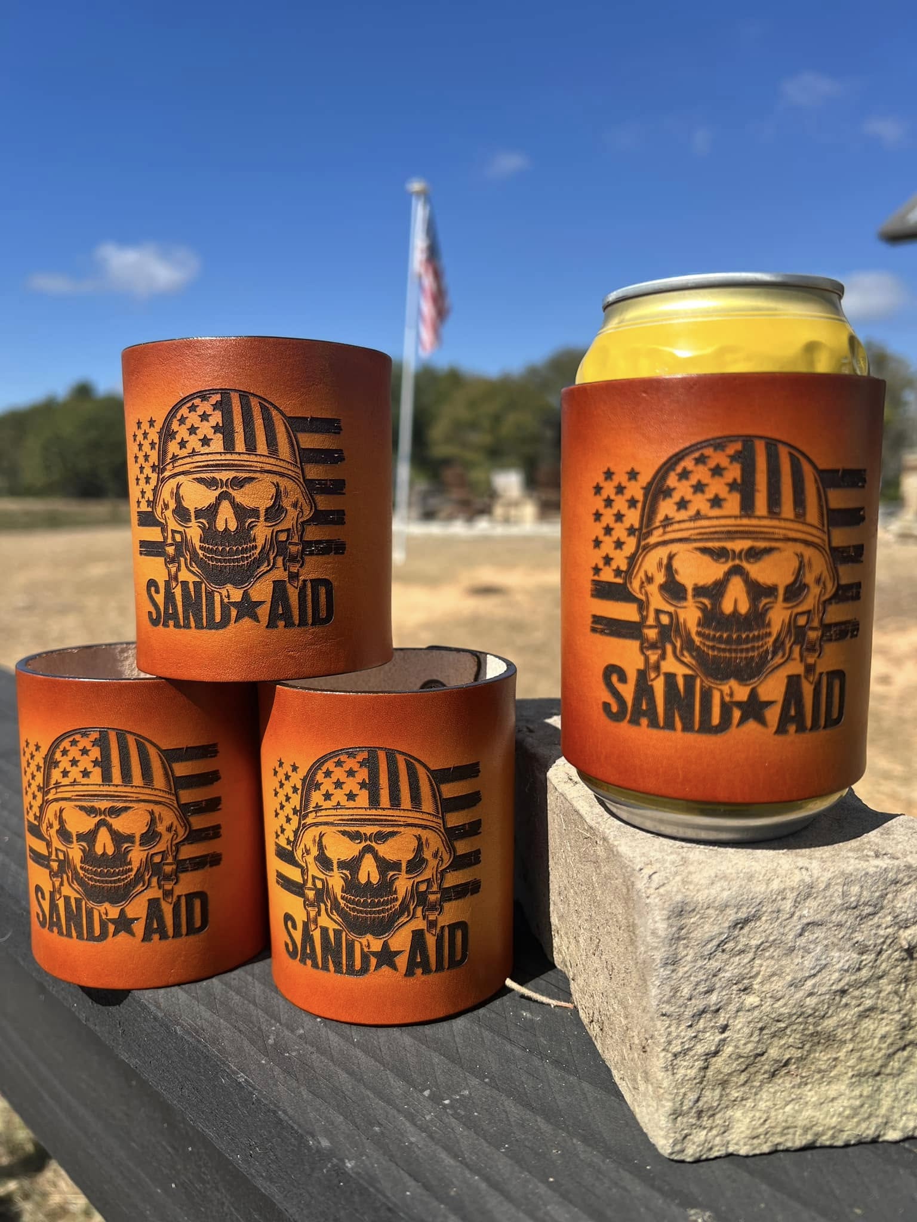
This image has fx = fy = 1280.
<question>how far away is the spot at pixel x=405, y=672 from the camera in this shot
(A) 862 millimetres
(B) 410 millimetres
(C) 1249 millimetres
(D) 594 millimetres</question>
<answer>(B) 410 millimetres</answer>
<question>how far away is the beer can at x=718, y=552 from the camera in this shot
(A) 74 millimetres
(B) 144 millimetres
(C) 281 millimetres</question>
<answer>(C) 281 millimetres</answer>
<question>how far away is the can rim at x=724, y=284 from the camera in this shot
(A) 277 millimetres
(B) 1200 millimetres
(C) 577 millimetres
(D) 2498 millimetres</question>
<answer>(A) 277 millimetres</answer>
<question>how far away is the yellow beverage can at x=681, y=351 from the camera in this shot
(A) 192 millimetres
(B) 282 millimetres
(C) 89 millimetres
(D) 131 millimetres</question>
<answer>(B) 282 millimetres</answer>
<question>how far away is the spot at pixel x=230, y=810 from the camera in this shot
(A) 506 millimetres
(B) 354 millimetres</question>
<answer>(B) 354 millimetres</answer>
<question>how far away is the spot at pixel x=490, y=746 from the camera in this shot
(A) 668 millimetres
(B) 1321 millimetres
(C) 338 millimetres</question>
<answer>(C) 338 millimetres</answer>
